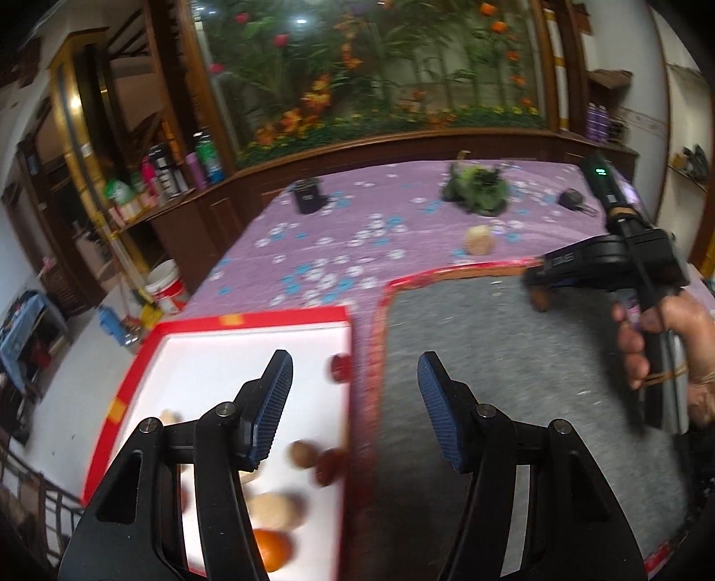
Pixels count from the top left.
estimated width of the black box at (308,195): 5.9 cm
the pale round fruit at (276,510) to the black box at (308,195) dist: 52.3 cm
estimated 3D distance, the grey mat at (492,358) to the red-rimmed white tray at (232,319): 27.0 cm
